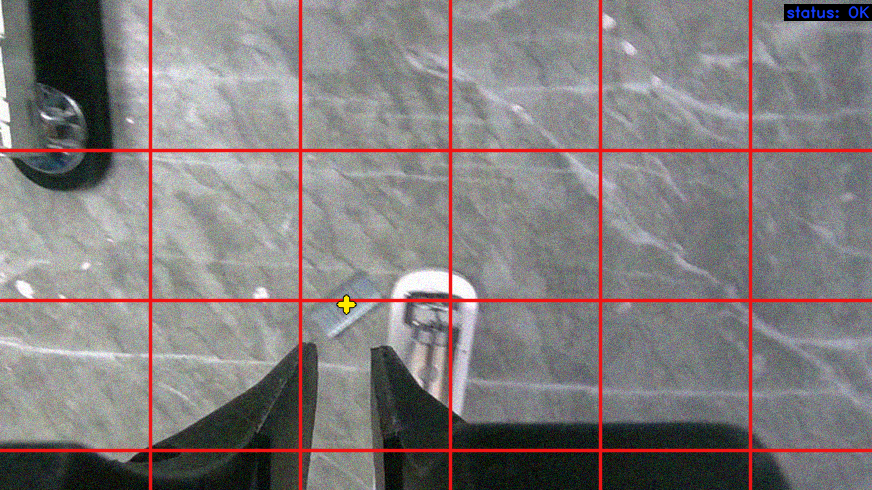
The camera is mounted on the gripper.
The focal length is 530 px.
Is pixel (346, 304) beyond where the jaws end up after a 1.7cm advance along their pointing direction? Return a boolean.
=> true
